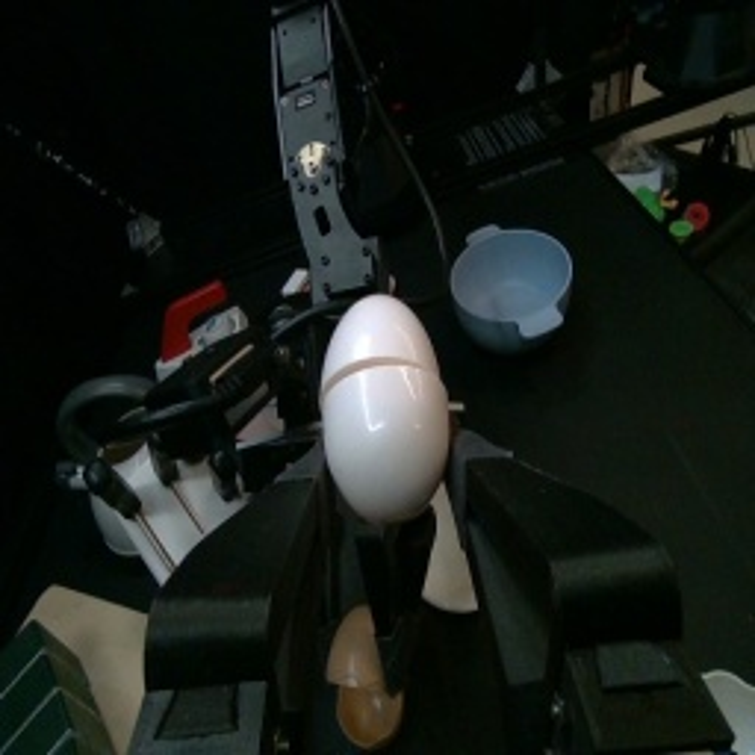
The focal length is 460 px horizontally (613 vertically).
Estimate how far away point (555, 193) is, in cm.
63.0
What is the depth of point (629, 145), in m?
1.027
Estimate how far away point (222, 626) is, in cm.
7.1
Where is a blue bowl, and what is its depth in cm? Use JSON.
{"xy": [508, 281], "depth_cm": 53.9}
